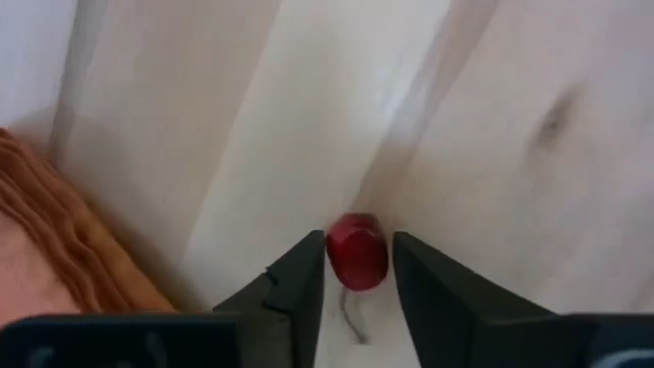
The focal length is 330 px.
- dist the red cherry at pixel (358, 251) to the orange cloth at pixel (109, 287)? No need to be exact.
- 8 cm.
